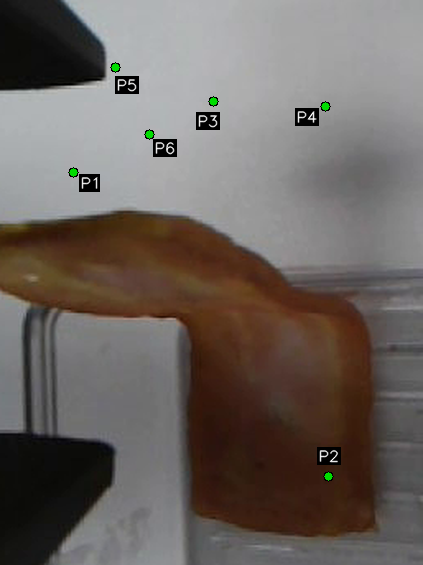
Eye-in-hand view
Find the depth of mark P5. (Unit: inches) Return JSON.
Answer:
{"answer_in": 8.0}
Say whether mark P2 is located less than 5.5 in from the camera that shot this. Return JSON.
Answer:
{"answer": false}
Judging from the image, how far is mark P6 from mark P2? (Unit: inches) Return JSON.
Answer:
{"answer_in": 3.6}
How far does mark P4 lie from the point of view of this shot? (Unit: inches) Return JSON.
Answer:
{"answer_in": 7.2}
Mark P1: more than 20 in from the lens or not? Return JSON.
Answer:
{"answer": false}
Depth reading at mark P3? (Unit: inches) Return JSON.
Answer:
{"answer_in": 7.6}
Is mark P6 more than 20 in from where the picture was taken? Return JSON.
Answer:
{"answer": false}
